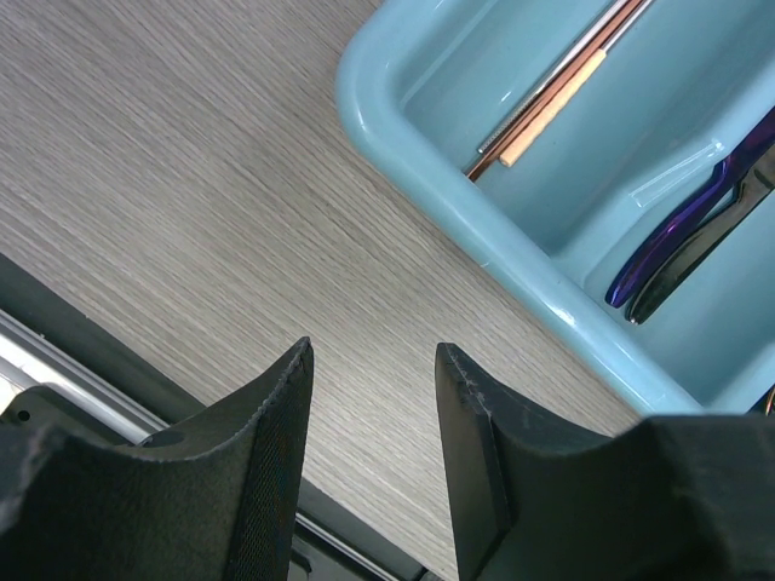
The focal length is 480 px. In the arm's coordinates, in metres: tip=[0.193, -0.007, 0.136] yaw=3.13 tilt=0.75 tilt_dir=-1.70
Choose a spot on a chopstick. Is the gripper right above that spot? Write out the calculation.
Chopstick: pixel (552, 97)
Spot straight below the gripper: (356, 295)
Offset right in the image: about 0.107 m
Offset up in the image: about 0.109 m
Image right, in the arm's axes = (cos(yaw), sin(yaw)) = (cos(3.13), sin(3.13)) = (-1.000, 0.012)
Image up, in the arm's axes = (-sin(yaw), cos(yaw)) = (-0.012, -1.000)
Move = offset right * image right + offset up * image up = 0.107 * (-1.000, 0.012) + 0.109 * (-0.012, -1.000) = (-0.108, -0.108) m
Goal = tip + move = (0.193, -0.007) + (-0.108, -0.108) = (0.085, -0.115) m
Length of the move = sqrt((-0.108)^2 + (-0.108)^2) = 0.153 m
Lined up (within 0.02 m)? 0.153 >= 0.02, so no
